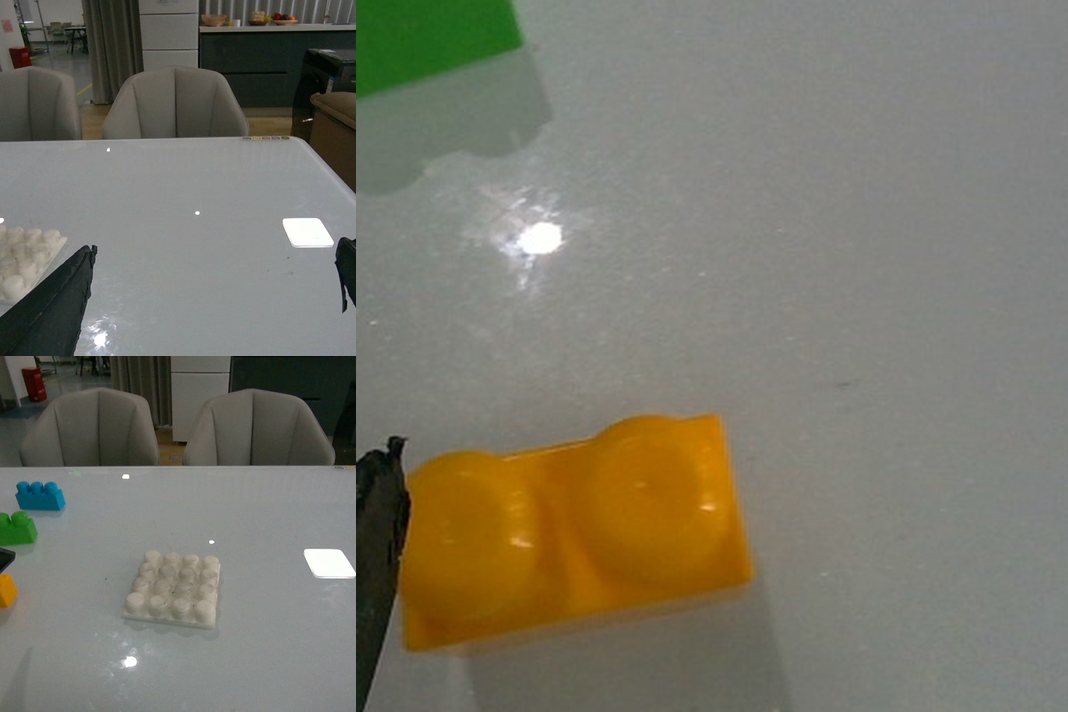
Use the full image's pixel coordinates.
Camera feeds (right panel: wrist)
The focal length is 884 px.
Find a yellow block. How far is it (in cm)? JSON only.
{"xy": [575, 532], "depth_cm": 14.8}
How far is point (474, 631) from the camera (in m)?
0.145
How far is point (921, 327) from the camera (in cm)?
21.8
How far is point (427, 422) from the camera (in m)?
0.211
